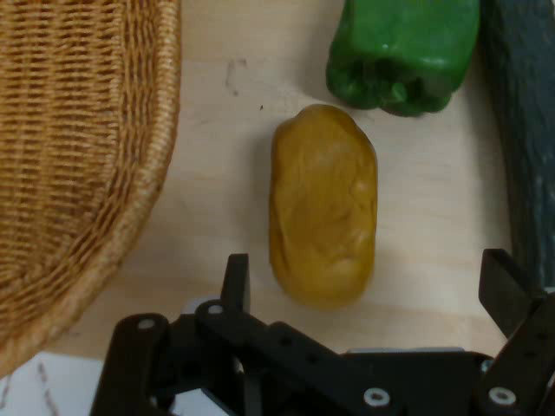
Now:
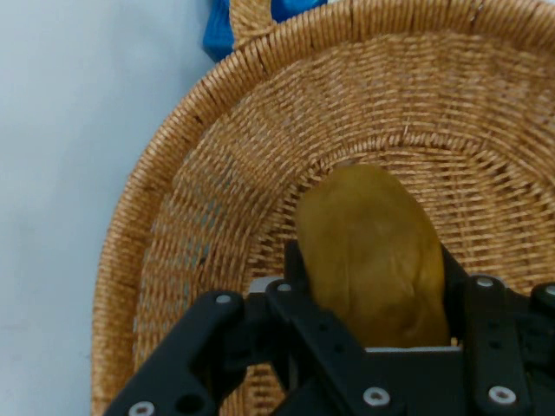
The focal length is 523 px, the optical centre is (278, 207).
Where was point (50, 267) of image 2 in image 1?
out of view
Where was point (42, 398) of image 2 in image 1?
out of view
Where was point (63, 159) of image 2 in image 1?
out of view
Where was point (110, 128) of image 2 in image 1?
out of view
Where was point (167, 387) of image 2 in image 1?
on the gripper
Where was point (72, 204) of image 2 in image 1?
out of view
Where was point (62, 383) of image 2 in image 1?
out of view
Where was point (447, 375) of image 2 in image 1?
on the gripper
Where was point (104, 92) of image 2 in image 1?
out of view
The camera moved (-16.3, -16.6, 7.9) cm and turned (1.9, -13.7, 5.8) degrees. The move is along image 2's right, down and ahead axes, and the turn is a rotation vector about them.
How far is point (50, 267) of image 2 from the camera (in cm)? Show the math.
Match in image 1: out of view, so can't triangulate
Depth: about 31.4 cm
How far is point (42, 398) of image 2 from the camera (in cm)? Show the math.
Match in image 1: out of view, so can't triangulate
Depth: about 30.6 cm
